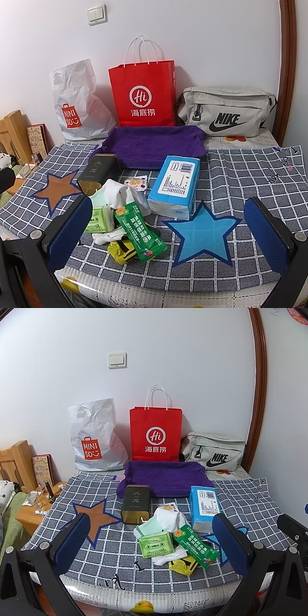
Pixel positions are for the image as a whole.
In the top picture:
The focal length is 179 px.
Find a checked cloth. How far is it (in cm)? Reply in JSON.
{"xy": [251, 180], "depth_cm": 44.8}
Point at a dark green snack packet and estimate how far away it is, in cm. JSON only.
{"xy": [139, 231], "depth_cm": 31.7}
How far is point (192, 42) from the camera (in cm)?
62.2
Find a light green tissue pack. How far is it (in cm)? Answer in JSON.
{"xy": [98, 219], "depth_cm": 31.8}
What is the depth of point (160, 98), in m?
0.635
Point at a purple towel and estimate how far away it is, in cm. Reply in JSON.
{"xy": [155, 145], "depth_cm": 63.0}
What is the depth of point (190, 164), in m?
0.447
